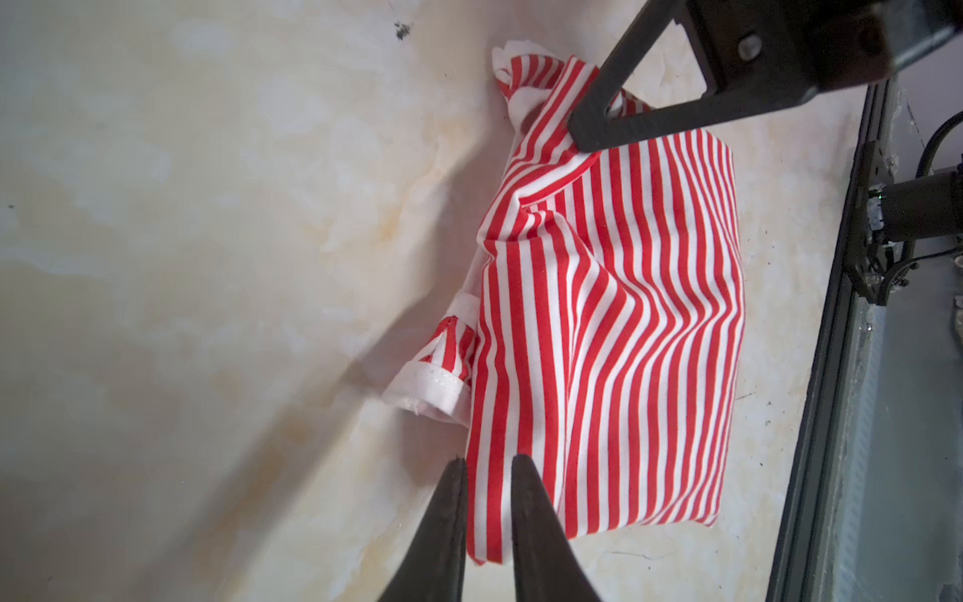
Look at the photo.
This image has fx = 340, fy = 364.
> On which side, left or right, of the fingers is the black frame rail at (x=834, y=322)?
right
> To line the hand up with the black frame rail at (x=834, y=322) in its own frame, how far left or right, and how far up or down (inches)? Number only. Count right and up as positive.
[14.3, -3.7]
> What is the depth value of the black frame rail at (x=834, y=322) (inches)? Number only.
13.6
